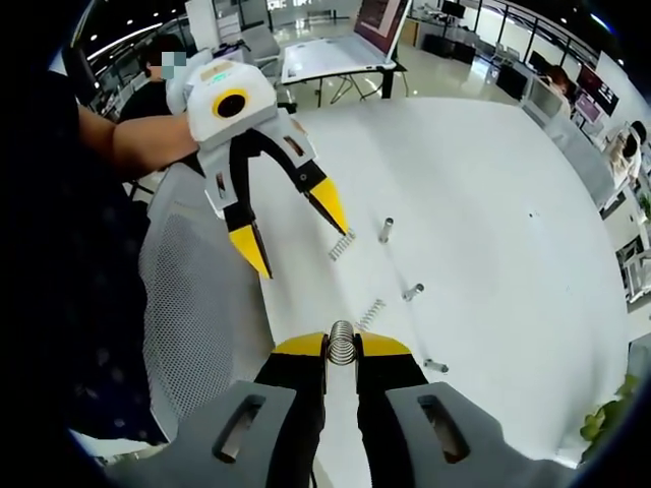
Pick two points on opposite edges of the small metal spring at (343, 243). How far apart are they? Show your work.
True span ≈ 5.6 cm
Endpoints: (330, 258), (353, 232)
Span in the image = √((353 - 330)² + (258 - 232)²) = 35 px
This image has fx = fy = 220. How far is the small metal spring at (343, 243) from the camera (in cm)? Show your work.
Distance = focal length × true span / span in the image = 220 × 5.6 / 35 = 35.2 cm
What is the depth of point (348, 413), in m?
0.226
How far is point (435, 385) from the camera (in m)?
0.053
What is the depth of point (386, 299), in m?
0.299
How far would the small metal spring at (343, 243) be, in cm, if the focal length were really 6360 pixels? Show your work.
Distance = focal length × true span / span in the image = 6360 × 5.6 / 35 = 1017.6 cm
